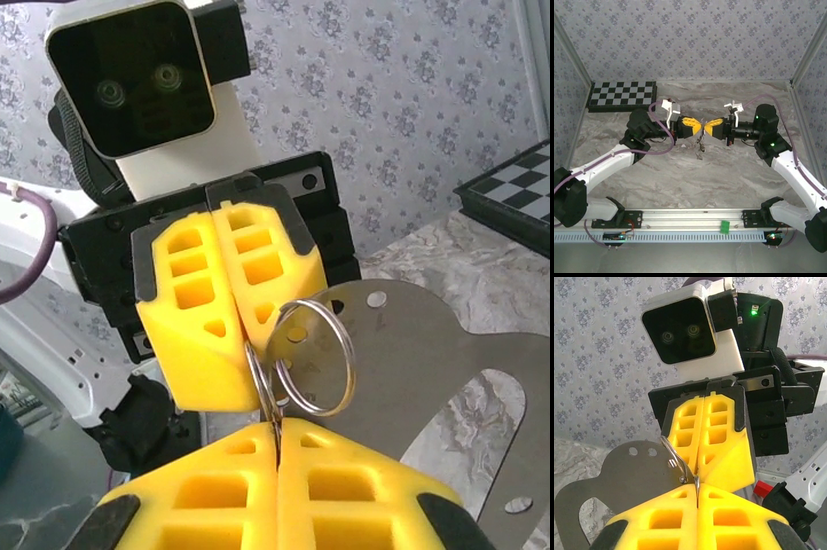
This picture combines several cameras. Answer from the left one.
The flat grey metal plate at [455, 366] — left of the gripper or not?

nope

Going 2 inches along the direction the fingers point: short of the flat grey metal plate at [455, 366] still?

nope

